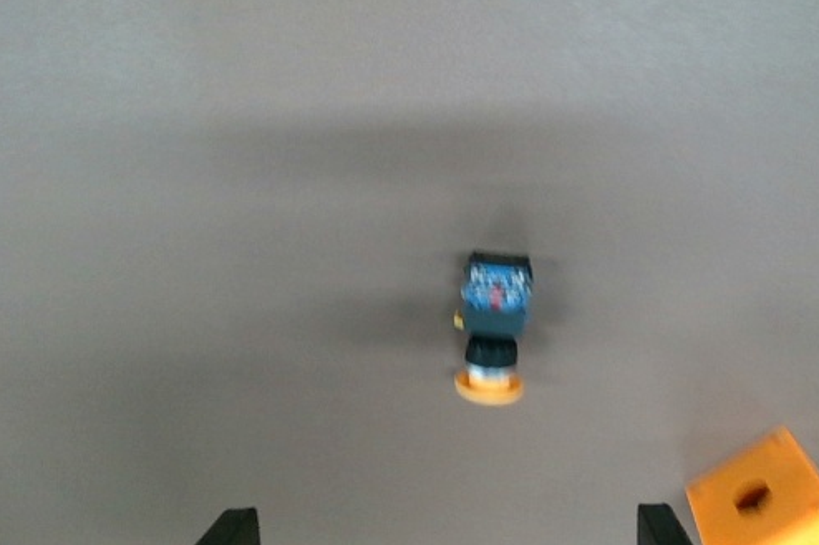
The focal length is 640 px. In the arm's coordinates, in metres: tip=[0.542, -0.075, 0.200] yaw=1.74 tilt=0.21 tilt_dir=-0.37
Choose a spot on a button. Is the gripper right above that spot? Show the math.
Button: at (493, 328)
Going straight down, the gripper lands at: (504, 298)
Offset right in the picture ≈ -0.006 m
Offset up in the picture ≈ -0.017 m
Picture right, in the arm's axes = (cos(yaw), sin(yaw)) = (cos(1.74), sin(1.74)) = (-0.168, 0.986)
Picture up, in the arm's axes = (-sin(yaw), cos(yaw)) = (-0.986, -0.168)
Move = offset right × picture right + offset up × picture up = -0.006 × (-0.168, 0.986) + (-0.017) × (-0.986, -0.168) = (0.018, -0.003) m
Goal = tip + move = (0.542, -0.075) + (0.018, -0.003) = (0.560, -0.078) m
Distance to move = √(0.018² + (-0.003)²) = 0.018 m
Lined up (within 0.02 m)? 0.018 < 0.02, so yes
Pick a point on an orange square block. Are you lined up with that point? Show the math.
Orange square block: at (776, 514)
Going straight down, the gripper lands at: (504, 298)
Offset right in the picture ≈ 0.141 m
Offset up in the picture ≈ -0.104 m
Picture right, in the arm's axes = (cos(yaw), sin(yaw)) = (cos(1.74), sin(1.74)) = (-0.168, 0.986)
Picture up, in the arm's axes = (-sin(yaw), cos(yaw)) = (-0.986, -0.168)
Move = offset right × picture right + offset up × picture up = 0.141 × (-0.168, 0.986) + (-0.104) × (-0.986, -0.168) = (0.079, 0.156) m
Goal = tip + move = (0.542, -0.075) + (0.079, 0.156) = (0.621, 0.081) m
Distance to move = √(0.079² + 0.156²) = 0.175 m
Lined up (within 0.02 m)? 0.175 ≥ 0.02, so no
